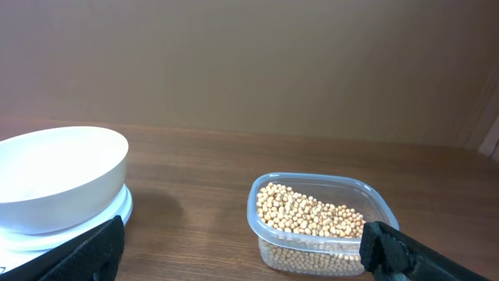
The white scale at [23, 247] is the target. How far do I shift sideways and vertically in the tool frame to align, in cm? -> In the end effector's frame, pointing the fingers straight at the white scale at [23, 247] calls for a shift of 23.2 centimetres left and 13.7 centimetres down.
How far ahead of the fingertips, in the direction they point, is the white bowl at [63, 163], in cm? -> Along the tool axis, the white bowl at [63, 163] sits beyond the tool tip by 24.1 centimetres.
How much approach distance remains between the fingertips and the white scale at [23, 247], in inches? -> In the pointing direction, the distance still to close between the jaws and the white scale at [23, 247] is 4.6 inches.
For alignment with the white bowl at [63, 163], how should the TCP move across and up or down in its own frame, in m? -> The alignment correction needed for the white bowl at [63, 163] in the tool frame is 0.267 metres left and 0.110 metres down.
